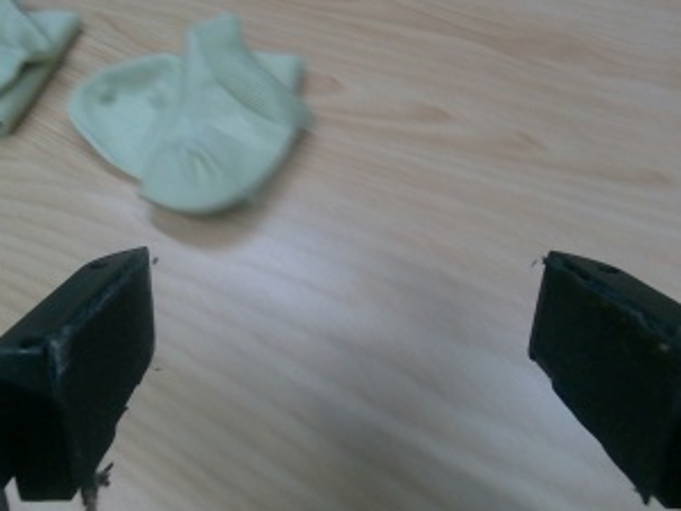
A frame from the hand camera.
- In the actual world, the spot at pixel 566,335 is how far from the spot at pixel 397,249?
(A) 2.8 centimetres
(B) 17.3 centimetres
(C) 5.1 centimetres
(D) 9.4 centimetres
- D
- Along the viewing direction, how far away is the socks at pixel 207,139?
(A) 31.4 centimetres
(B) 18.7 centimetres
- B
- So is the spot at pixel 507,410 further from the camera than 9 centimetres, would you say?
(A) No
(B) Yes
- B
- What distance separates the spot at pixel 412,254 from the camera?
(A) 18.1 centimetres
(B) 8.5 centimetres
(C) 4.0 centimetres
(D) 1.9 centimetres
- A
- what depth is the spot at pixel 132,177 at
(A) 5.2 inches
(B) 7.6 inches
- B
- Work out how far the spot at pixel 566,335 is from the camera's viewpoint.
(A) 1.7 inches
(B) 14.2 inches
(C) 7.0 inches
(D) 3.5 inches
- D
